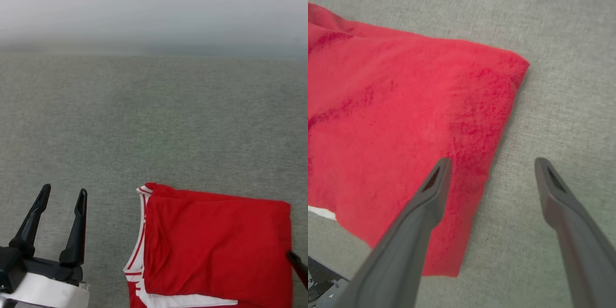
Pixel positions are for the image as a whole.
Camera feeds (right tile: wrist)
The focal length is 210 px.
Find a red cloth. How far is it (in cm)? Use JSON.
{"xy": [380, 115], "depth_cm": 14.6}
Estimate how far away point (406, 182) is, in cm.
13.8
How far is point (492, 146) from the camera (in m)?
0.14
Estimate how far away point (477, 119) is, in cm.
13.4
